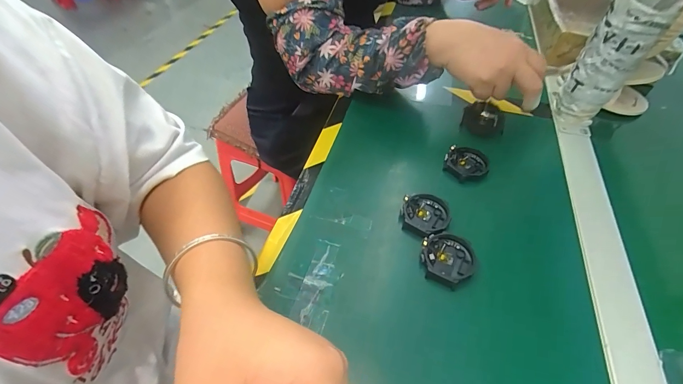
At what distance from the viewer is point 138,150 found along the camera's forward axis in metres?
0.256

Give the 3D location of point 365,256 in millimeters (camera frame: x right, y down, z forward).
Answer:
(23, 62, 319)

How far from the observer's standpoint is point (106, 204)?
0.783 feet

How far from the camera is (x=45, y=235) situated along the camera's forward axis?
0.176m

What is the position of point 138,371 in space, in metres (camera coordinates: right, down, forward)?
(-0.169, 0.150, 0.277)

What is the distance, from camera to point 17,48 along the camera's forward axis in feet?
0.582

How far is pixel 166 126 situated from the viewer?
0.953ft

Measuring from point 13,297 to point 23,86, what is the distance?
10.8cm

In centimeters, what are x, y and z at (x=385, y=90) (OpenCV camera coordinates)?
(6.5, -15.1, 49.2)

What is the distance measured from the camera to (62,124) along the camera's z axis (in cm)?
19.1

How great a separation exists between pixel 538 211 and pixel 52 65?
55.5cm

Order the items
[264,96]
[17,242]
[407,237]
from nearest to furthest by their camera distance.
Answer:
[17,242]
[407,237]
[264,96]

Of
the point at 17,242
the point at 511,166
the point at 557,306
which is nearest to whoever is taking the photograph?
the point at 17,242

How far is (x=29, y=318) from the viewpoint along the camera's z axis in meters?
0.166

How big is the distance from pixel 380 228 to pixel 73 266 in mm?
246

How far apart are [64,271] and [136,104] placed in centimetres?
14.9

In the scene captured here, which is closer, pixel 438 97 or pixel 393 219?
pixel 393 219

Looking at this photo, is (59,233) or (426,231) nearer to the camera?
(59,233)

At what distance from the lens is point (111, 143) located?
0.224 meters

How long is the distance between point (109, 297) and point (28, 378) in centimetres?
5.0

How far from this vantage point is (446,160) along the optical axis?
40.0cm

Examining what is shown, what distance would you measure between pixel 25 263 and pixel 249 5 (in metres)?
0.494

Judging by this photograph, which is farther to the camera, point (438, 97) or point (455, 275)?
point (438, 97)
